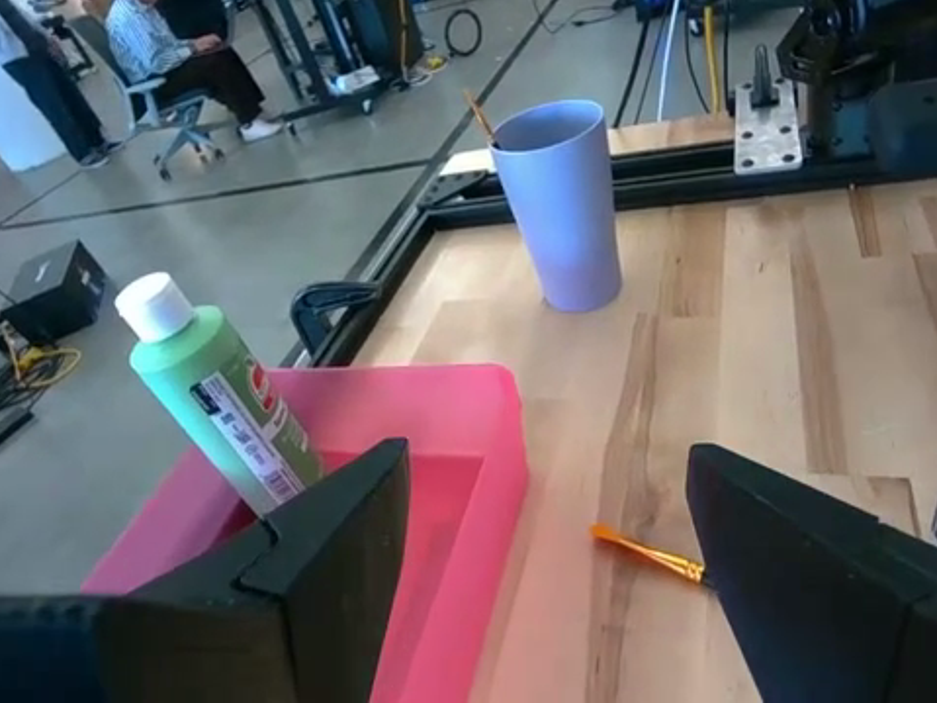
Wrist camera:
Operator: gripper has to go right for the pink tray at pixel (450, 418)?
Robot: No
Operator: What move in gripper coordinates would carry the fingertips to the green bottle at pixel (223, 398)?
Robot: 14.5 centimeters to the left, 7.2 centimeters down, 19.2 centimeters forward
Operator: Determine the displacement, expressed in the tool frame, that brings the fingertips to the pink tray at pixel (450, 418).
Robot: 3.5 centimeters to the left, 10.3 centimeters down, 23.6 centimeters forward
